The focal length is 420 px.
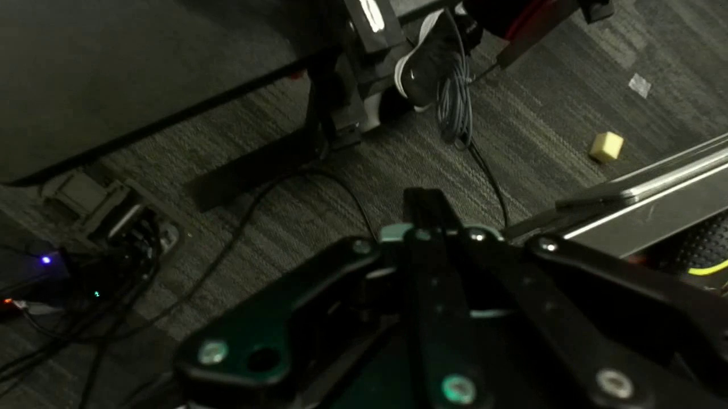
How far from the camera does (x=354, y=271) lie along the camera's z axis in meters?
0.106

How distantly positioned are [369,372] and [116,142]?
14.2cm

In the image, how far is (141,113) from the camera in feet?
0.536

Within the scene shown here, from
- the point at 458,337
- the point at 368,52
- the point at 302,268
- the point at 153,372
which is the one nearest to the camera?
the point at 458,337

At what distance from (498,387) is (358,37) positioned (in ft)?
0.422

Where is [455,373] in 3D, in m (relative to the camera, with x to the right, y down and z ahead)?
(0.015, 0.028, 0.070)

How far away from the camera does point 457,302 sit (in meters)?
0.083

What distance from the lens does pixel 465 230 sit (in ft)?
0.436

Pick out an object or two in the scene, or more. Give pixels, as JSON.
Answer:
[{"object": "black table", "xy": [142, 79]}, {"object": "shoe", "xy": [429, 65]}, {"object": "yellow block", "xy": [606, 146]}]

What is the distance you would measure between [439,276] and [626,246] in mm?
130

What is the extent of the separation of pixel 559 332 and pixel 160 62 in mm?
169

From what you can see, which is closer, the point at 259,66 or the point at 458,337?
the point at 458,337

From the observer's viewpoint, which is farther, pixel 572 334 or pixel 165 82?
pixel 165 82

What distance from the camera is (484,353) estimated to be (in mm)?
69

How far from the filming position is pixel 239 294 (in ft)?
2.940

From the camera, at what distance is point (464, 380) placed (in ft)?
0.227

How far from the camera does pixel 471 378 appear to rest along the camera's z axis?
0.226 feet

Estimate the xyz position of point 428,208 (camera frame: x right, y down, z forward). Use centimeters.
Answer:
(2.4, 0.1, 15.4)
